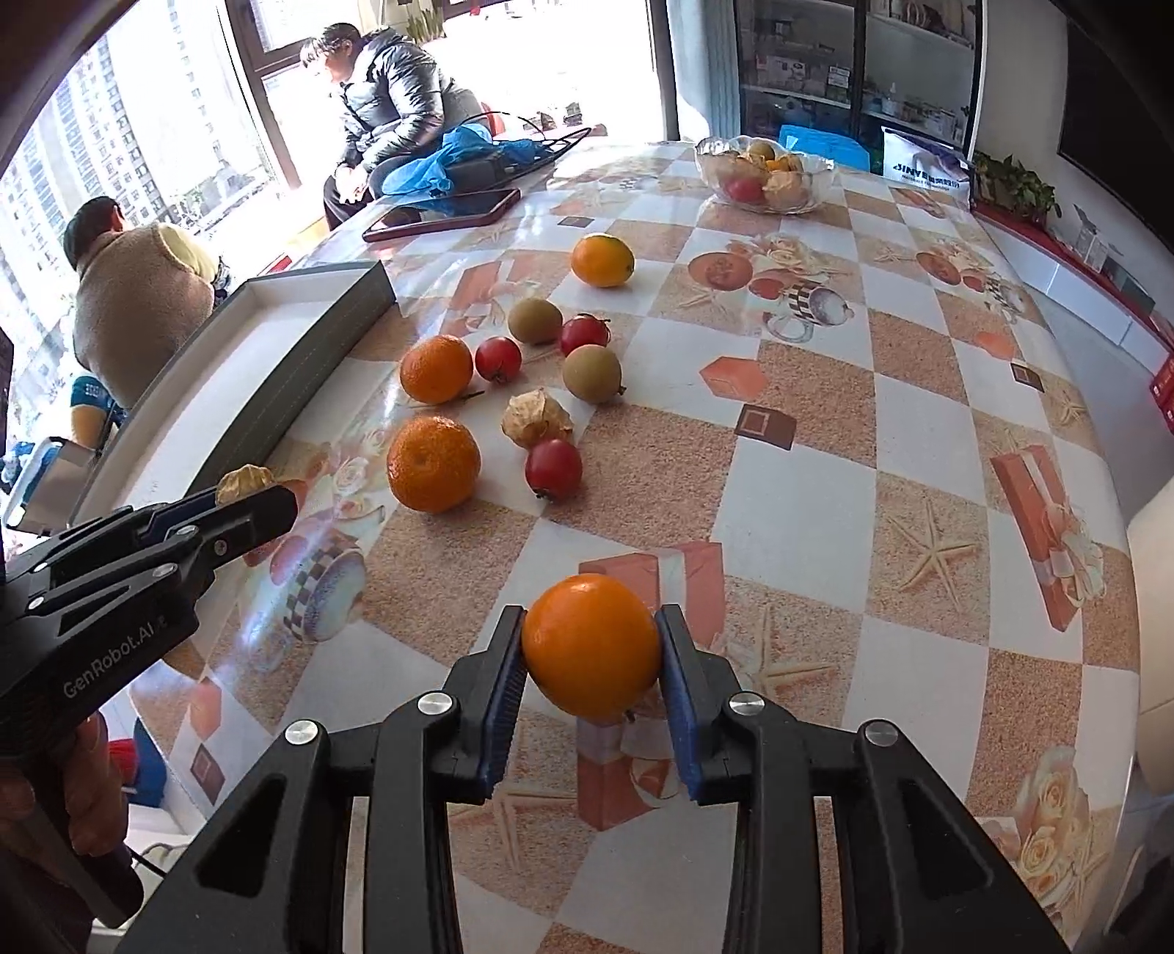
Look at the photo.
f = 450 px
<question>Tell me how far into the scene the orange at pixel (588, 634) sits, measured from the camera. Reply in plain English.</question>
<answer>The camera is 95 mm from the orange at pixel (588, 634).</answer>
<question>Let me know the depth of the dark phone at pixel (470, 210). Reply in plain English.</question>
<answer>Depth: 352 mm.</answer>
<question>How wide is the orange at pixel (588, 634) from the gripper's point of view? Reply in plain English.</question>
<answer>Maybe 31 mm.</answer>
